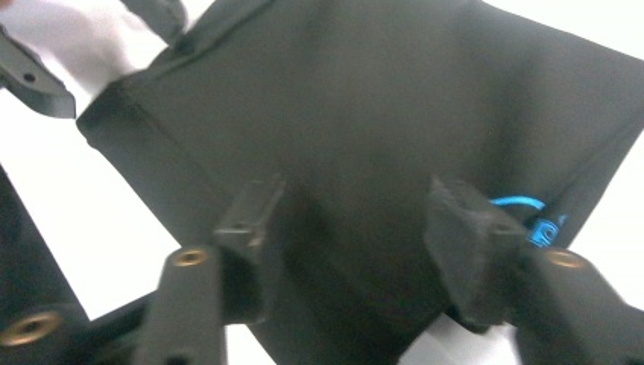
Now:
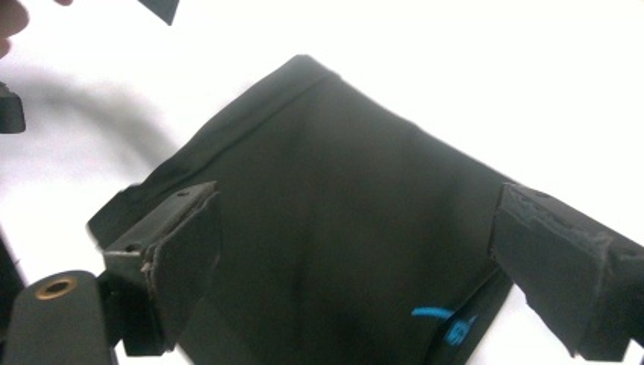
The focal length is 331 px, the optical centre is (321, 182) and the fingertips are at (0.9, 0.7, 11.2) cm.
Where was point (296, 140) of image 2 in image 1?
[322, 17]
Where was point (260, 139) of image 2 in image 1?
[278, 15]
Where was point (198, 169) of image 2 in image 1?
[207, 47]
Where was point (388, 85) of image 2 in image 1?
out of view
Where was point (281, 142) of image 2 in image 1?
[304, 18]
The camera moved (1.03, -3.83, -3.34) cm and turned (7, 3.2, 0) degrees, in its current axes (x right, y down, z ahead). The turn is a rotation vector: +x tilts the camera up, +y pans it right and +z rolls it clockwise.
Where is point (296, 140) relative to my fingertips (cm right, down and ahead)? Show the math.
Same point in image 1: (322, 17)
Lens distortion: small
With the camera's turn undone = (322, 17) rotated by (-7, -3.2, 0) degrees = (304, 65)
Parallax in y = 65 - 140 = -75 px
Pixels from centre = 65 - 182 = -117 px
Depth = (focal length * move down - pixels from centre * move ahead) / parallax = (331 * (-3.83) - (-117) * (-3.34)) / (-75) = (-1267.73 - 390.78) / (-75) = -1658.51 / (-75) = 22.1 cm
Right of the camera = (x - centre x) * depth / focal length = (296 - 321) * 22.1 / 331 = -1.7 cm
Down from the camera = (y - centre y) * depth / focal length = (140 - 182) * 22.1 / 331 = -2.8 cm
Offset = (right, down, depth) - fingertips = (-1.7, -2.8, 22.1) - (0.9, 0.7, 11.2) = (-2.6, -3.5, 10.9) cm
Would closing now pinch that exact spot? no
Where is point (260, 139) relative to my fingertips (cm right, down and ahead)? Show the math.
Same point in image 1: (278, 15)
Lens distortion: small
With the camera's turn undone = (278, 15) rotated by (-7, -3.2, 0) degrees = (262, 62)
Parallax in y = 62 - 139 = -77 px
Pixels from centre = 62 - 182 = -120 px
Depth = (focal length * move down - pixels from centre * move ahead) / parallax = (331 * (-3.83) - (-120) * (-3.34)) / (-77) = (-1267.73 - 400.8) / (-77) = -1668.53 / (-77) = 21.7 cm
Right of the camera = (x - centre x) * depth / focal length = (260 - 321) * 21.7 / 331 = -4.0 cm
Down from the camera = (y - centre y) * depth / focal length = (139 - 182) * 21.7 / 331 = -2.8 cm
Offset = (right, down, depth) - fingertips = (-4.0, -2.8, 21.7) - (0.9, 0.7, 11.2) = (-4.9, -3.5, 10.5) cm
Would closing now pinch that exact spot? no
